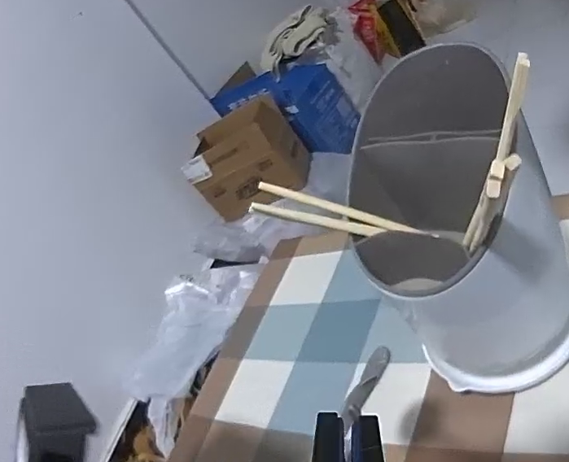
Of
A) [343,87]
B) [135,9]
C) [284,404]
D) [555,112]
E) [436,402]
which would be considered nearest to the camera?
[436,402]

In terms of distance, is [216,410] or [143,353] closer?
[216,410]

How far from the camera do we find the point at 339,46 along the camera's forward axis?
5.086 ft

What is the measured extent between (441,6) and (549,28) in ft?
1.687

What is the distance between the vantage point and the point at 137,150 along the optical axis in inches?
50.19

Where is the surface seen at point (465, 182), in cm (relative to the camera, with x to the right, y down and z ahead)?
(9.2, -2.7, 24.7)

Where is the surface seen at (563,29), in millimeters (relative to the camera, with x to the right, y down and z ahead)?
(886, -702, 1378)

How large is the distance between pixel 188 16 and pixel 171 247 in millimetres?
739

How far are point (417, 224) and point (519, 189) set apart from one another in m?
0.103

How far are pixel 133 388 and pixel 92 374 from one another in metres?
0.105

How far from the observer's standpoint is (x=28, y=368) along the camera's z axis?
96.1 cm

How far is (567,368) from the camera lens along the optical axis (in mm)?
252

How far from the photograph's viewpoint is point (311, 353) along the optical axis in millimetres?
397

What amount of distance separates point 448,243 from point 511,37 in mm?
1628

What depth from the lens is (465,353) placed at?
0.253 metres

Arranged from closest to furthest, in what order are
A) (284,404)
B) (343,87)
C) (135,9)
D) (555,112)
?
(284,404), (555,112), (135,9), (343,87)

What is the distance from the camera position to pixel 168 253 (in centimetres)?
129.3

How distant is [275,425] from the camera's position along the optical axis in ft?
1.186

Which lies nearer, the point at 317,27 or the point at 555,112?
the point at 555,112

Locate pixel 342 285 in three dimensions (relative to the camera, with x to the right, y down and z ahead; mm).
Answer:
(51, 48, 437)

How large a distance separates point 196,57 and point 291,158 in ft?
1.664

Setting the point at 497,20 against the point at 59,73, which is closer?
the point at 59,73

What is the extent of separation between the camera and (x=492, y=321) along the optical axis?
23.0 centimetres
